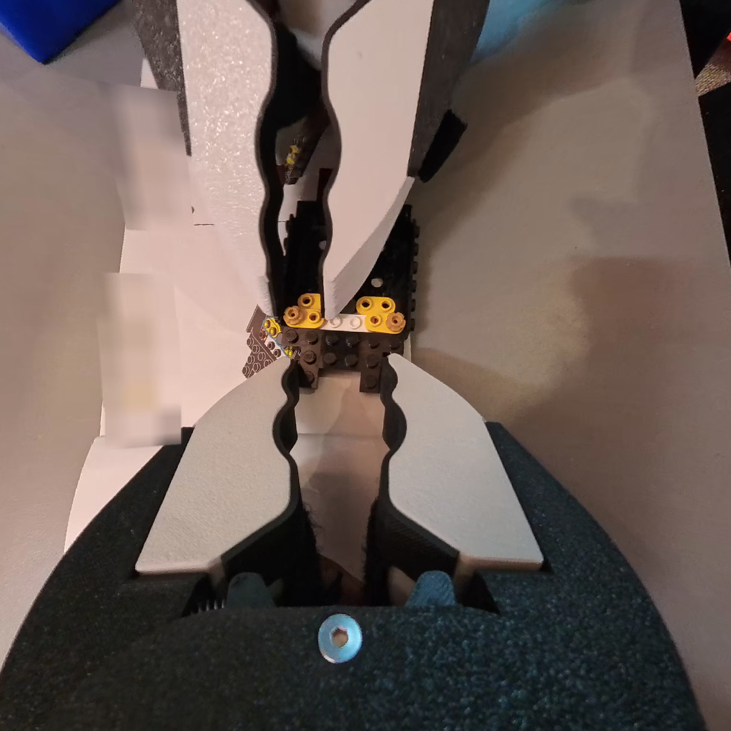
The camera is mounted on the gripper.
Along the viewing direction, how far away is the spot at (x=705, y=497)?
143 mm.

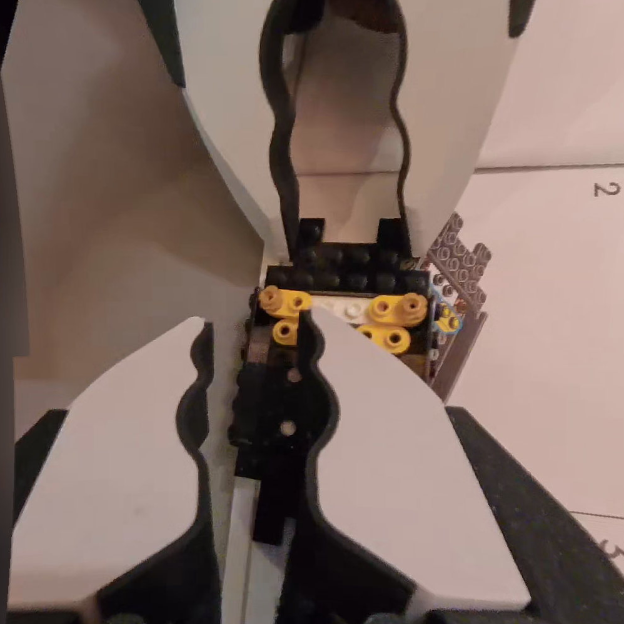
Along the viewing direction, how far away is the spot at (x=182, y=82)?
135 mm.

